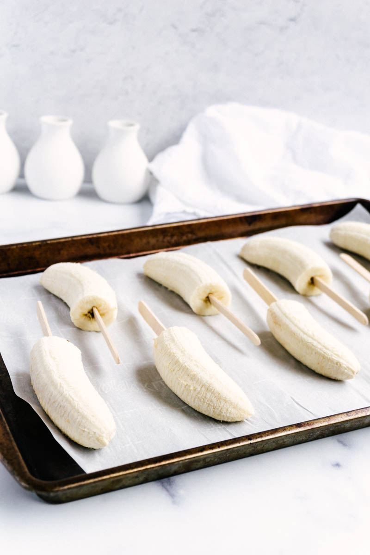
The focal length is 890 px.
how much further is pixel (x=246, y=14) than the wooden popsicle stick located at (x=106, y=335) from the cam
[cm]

41.1 cm

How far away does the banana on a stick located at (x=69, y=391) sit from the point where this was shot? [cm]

69.4 cm

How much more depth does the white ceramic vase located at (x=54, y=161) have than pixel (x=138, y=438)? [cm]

41.5 cm

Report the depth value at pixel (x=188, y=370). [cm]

73.8 cm

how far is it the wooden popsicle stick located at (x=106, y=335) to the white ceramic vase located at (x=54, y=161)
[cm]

39.1 cm

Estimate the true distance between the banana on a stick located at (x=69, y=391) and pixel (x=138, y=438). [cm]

6.5 cm

